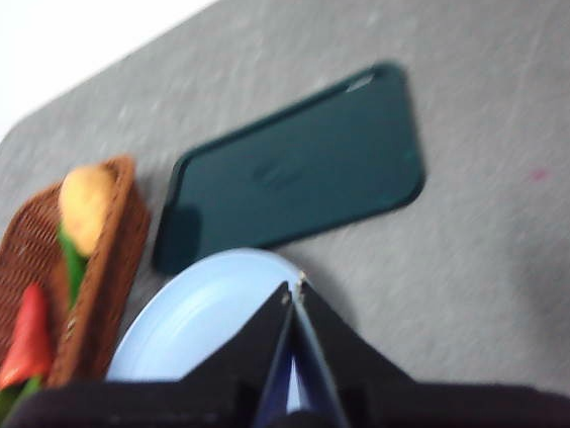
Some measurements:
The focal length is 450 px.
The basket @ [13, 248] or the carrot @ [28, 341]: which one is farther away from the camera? the basket
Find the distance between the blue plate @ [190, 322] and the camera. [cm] approx. 37.7 cm
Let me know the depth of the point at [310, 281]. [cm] approx. 33.5 cm
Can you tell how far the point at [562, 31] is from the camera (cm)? approx. 32.9 cm
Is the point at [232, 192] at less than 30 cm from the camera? no
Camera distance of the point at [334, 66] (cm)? approx. 46.1 cm
